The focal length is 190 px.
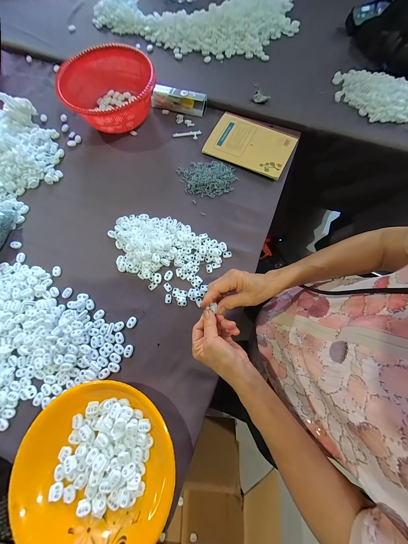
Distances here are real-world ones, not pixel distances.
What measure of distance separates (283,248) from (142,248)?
2.470 ft

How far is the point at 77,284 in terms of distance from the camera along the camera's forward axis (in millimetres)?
404

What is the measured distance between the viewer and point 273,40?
1.934ft

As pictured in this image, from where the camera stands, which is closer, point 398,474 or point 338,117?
point 398,474

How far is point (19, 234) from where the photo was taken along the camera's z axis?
0.442 m

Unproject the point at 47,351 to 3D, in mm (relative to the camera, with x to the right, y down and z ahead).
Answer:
(-299, 151, 355)

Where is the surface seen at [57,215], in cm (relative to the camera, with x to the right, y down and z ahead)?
(-35.4, -13.5, 44.8)

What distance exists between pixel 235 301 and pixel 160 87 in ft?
1.991

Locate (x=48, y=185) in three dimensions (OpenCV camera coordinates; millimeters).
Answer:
(-399, -222, 477)

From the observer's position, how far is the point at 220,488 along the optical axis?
19.45 inches

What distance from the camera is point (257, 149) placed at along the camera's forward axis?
475 mm

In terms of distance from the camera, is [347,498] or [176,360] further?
[176,360]

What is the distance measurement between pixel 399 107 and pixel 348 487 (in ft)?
2.598

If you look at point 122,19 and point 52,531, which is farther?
point 122,19

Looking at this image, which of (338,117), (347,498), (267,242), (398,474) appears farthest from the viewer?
(267,242)

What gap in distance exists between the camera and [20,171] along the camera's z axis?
1.540ft

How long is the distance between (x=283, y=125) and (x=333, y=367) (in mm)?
579

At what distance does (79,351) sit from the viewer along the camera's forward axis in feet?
1.168

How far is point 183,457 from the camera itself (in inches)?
11.84

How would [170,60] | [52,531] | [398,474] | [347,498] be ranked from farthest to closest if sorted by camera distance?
[170,60]
[52,531]
[347,498]
[398,474]

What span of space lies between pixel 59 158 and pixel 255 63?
0.650 meters

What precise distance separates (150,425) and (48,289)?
0.337 metres

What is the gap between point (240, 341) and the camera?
534 mm
